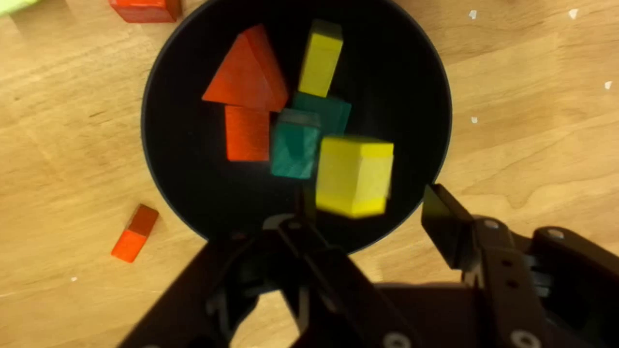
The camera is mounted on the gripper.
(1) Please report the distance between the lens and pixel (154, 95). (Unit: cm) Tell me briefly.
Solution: Depth: 18.0 centimetres.
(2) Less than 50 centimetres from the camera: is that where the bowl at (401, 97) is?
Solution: yes
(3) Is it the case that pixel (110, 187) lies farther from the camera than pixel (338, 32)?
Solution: yes
